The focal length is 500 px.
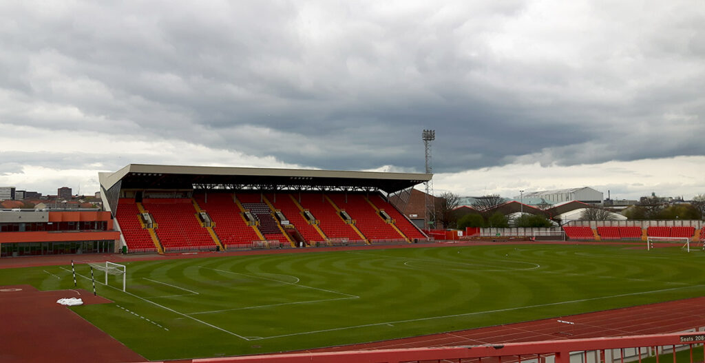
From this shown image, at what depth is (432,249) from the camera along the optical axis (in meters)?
61.2

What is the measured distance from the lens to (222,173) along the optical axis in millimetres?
63875

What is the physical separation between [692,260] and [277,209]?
51.1 meters

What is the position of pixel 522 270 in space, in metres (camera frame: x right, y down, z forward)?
(12.50, 6.52, 36.81)

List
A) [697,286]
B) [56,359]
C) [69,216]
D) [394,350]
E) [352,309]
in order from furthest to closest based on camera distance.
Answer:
1. [69,216]
2. [697,286]
3. [352,309]
4. [56,359]
5. [394,350]

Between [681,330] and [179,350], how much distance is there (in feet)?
55.0

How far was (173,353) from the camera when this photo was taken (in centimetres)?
1531

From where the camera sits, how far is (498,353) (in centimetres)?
529

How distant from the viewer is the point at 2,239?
53.2 metres

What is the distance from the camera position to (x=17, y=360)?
48.1 feet

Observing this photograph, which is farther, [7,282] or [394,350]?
[7,282]

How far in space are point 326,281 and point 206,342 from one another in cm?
1536

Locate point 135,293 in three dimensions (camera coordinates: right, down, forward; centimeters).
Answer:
(-1182, 607, 2731)

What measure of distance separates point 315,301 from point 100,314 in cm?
941

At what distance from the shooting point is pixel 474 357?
5215mm

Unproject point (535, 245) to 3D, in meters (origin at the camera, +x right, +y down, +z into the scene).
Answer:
(24.71, 8.62, 67.56)

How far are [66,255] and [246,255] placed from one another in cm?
2018

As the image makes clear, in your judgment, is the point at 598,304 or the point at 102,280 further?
the point at 102,280

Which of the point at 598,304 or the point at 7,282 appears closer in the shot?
the point at 598,304

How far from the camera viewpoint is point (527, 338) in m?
16.8

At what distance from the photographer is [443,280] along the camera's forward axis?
31.2 metres

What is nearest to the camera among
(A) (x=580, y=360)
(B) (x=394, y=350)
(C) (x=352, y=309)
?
(B) (x=394, y=350)

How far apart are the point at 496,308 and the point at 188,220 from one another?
5185cm
